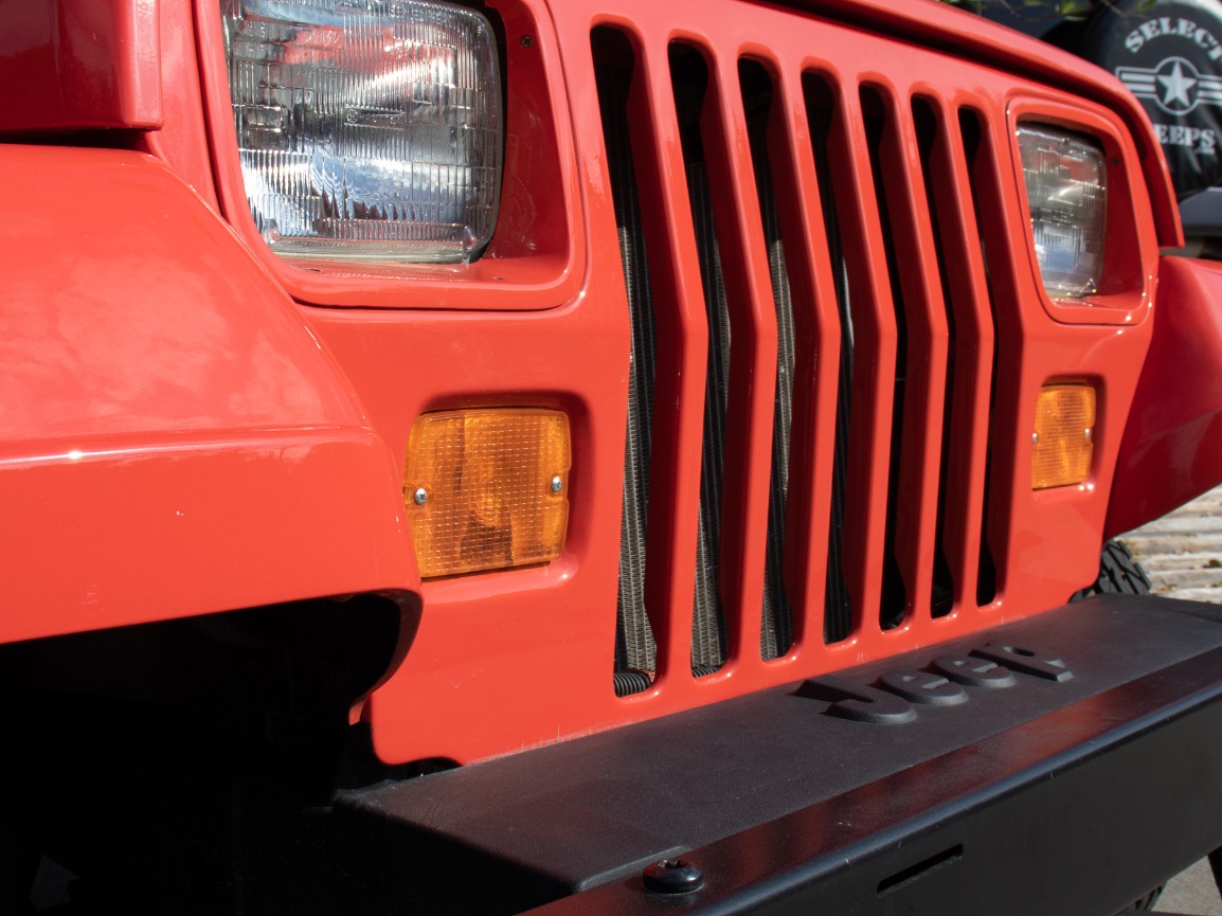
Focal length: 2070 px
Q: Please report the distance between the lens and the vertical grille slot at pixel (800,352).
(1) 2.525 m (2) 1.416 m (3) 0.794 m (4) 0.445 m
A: 2
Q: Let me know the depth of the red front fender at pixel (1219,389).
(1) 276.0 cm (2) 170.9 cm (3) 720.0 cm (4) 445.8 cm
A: 2
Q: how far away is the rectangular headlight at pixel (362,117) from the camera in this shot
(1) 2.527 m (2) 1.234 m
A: 2
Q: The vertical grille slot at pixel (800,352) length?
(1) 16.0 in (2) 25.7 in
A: 1
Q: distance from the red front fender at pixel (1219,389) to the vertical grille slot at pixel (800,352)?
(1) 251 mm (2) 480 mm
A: 2
